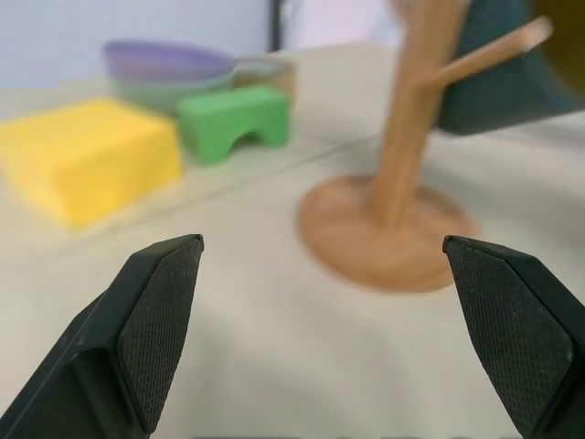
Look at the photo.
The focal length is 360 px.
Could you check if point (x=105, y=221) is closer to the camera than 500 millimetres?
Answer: Yes
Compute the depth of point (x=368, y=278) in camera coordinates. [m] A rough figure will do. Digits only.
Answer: 0.21
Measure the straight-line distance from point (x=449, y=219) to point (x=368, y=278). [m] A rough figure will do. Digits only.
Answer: 0.09
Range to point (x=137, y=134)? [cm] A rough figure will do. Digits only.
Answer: 26
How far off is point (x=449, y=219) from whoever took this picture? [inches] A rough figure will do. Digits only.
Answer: 10
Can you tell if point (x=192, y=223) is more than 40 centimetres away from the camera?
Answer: No
